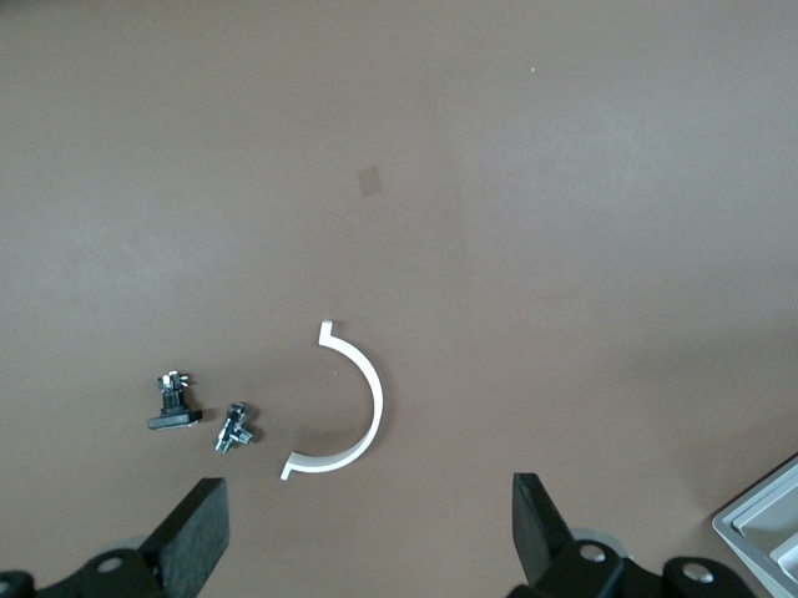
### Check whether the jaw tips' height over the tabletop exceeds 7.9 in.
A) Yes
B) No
A

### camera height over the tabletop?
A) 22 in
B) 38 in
A

